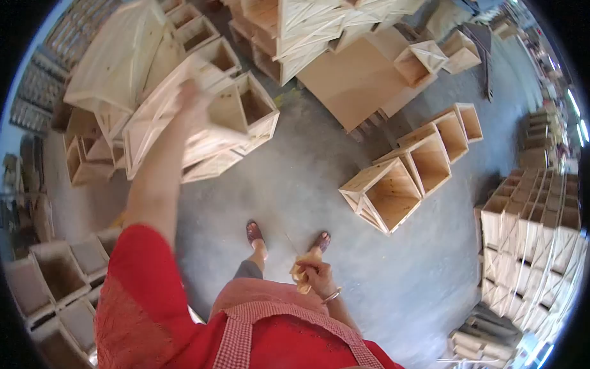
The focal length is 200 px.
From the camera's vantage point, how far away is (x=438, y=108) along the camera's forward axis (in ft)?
3.920

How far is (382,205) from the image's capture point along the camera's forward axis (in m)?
1.029

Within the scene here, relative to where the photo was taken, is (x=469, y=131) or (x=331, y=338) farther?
(x=469, y=131)

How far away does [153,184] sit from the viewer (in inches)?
9.36

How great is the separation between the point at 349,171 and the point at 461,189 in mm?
1097

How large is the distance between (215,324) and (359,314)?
59.62 inches

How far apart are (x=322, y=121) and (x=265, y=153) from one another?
1.366 ft

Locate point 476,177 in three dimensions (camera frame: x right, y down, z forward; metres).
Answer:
(1.720, -0.084, 1.261)

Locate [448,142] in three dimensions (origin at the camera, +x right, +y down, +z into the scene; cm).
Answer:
(91.6, -25.9, 89.1)

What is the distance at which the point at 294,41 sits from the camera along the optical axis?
80.1 centimetres

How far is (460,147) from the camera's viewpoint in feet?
2.719

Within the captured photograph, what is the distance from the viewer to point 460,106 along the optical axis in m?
0.804

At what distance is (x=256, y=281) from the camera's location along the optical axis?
2.240ft

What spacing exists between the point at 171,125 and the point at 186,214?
953mm

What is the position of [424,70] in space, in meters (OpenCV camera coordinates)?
(0.939, -0.837, 1.013)

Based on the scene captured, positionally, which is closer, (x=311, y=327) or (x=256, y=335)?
(x=256, y=335)

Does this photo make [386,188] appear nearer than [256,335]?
No

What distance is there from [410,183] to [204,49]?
1215 millimetres

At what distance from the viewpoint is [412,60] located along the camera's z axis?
997 millimetres

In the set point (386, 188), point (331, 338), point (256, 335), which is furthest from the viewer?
point (386, 188)

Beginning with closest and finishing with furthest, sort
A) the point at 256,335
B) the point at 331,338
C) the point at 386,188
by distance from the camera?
the point at 256,335 → the point at 331,338 → the point at 386,188

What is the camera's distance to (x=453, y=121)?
2.661 feet

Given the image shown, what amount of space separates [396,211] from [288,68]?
0.926 metres
